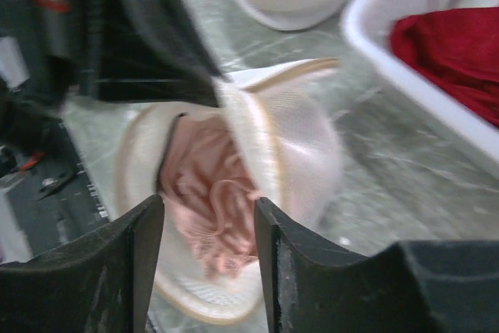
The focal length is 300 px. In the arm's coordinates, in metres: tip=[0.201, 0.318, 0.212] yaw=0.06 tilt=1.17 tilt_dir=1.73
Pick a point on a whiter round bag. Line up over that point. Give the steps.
Whiter round bag: pixel (293, 118)
Where the gripper would land: (260, 231)
Offset right in the picture ≈ 0.044 m
Offset up in the picture ≈ 0.070 m
Picture right, in the arm's axes = (cos(yaw), sin(yaw)) = (cos(0.06), sin(0.06)) = (0.998, 0.060)
Picture up, in the arm's axes = (-sin(yaw), cos(yaw)) = (-0.060, 0.998)
Move = offset right × picture right + offset up × picture up = 0.044 × (0.998, 0.060) + 0.070 × (-0.060, 0.998) = (0.040, 0.073) m
Target = tip + move = (0.201, 0.318) + (0.040, 0.073) = (0.241, 0.391) m
Distance to move = √(0.040² + 0.073²) = 0.083 m
Lined up already (within 0.02 m)? 0.083 ≥ 0.02, so no
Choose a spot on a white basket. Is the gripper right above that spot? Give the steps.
White basket: pixel (371, 15)
Where the gripper would land: (260, 231)
Offset right in the picture ≈ 0.122 m
Offset up in the picture ≈ 0.187 m
Picture right, in the arm's axes = (cos(yaw), sin(yaw)) = (cos(0.06), sin(0.06)) = (0.998, 0.060)
Picture up, in the arm's axes = (-sin(yaw), cos(yaw)) = (-0.060, 0.998)
Move = offset right × picture right + offset up × picture up = 0.122 × (0.998, 0.060) + 0.187 × (-0.060, 0.998) = (0.111, 0.194) m
Target = tip + move = (0.201, 0.318) + (0.111, 0.194) = (0.312, 0.512) m
Distance to move = √(0.111² + 0.194²) = 0.224 m
Lined up (within 0.02 m)? 0.224 ≥ 0.02, so no
